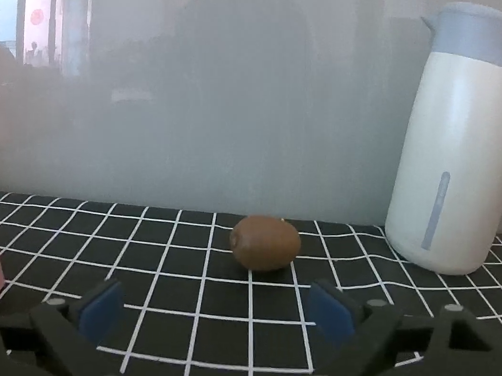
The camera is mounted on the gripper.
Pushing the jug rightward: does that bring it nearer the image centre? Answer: no
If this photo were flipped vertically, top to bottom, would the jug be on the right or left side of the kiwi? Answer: right
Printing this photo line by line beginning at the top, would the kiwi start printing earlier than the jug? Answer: no
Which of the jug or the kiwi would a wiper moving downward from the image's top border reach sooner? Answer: the jug
